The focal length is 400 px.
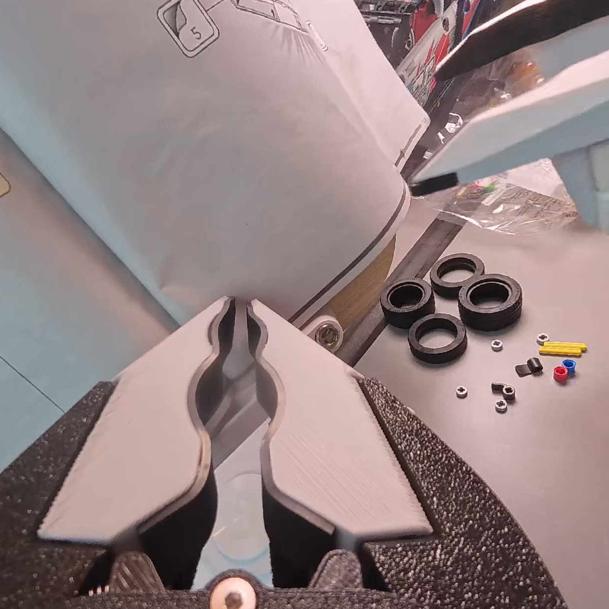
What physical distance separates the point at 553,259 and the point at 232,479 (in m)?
0.319

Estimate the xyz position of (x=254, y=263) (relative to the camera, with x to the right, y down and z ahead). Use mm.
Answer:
(-21, -15, 155)

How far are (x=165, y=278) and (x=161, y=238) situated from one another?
14 mm

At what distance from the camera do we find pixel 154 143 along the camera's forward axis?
13.9 cm

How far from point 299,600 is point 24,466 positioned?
0.055 meters

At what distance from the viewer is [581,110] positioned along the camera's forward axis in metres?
0.129

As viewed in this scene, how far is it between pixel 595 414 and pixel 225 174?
0.268m

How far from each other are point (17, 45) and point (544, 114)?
0.518ft

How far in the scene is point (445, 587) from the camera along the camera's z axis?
0.185ft

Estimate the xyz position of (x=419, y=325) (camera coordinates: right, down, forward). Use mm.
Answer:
(92, 20, 346)

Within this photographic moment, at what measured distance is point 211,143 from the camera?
0.488 feet

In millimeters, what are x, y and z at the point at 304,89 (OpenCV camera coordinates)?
(-2, -85, 172)

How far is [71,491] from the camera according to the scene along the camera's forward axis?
2.43 inches

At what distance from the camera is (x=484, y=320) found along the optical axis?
32.9cm

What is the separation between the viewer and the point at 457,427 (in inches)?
11.46

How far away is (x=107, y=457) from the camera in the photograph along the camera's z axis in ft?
0.227

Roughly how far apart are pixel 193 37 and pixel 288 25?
45mm

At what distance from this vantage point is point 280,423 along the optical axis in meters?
0.082
